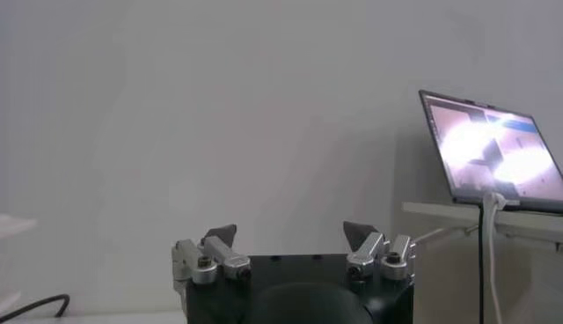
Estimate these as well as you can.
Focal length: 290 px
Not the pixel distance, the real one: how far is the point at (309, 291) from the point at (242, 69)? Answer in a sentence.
The real-world distance between the point at (309, 291) and the point at (242, 69) is approximately 20.4 inches.
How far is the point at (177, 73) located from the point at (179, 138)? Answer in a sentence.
Between the point at (177, 73) and the point at (179, 138), the distance is 4.8 inches.
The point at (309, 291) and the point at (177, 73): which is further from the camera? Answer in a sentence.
From the camera's viewpoint, the farther of the point at (309, 291) and the point at (177, 73) is the point at (177, 73).
